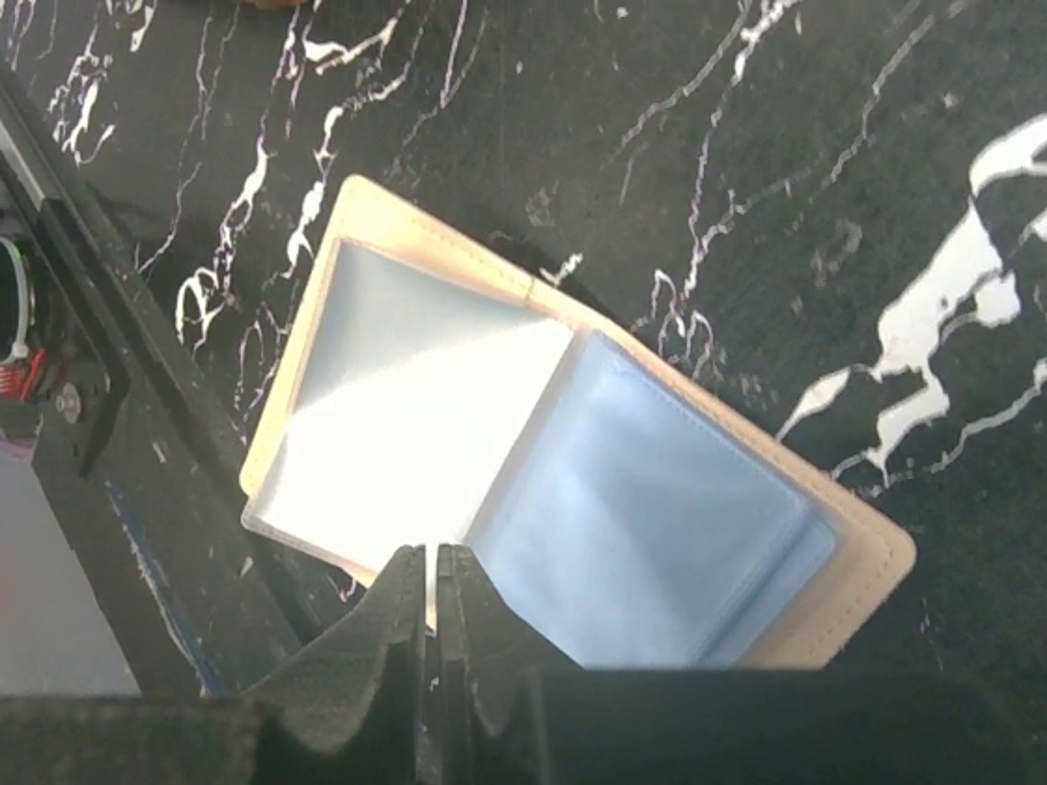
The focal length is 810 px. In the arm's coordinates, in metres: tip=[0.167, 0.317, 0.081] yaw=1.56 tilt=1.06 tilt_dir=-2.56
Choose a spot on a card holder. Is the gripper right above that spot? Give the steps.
Card holder: at (650, 541)
Spot straight below the gripper: (577, 518)
Offset right in the picture ≈ 0.018 m
Offset up in the picture ≈ -0.004 m
Picture right, in the arm's axes = (cos(yaw), sin(yaw)) = (cos(1.56), sin(1.56)) = (0.011, 1.000)
Picture up, in the arm's axes = (-sin(yaw), cos(yaw)) = (-1.000, 0.011)
Move = offset right × picture right + offset up × picture up = 0.018 × (0.011, 1.000) + (-0.004) × (-1.000, 0.011) = (0.004, 0.018) m
Goal = tip + move = (0.167, 0.317) + (0.004, 0.018) = (0.171, 0.335) m
Length of the move = √(0.004² + 0.018²) = 0.018 m
Lined up (within 0.02 m)? 0.018 < 0.02, so yes
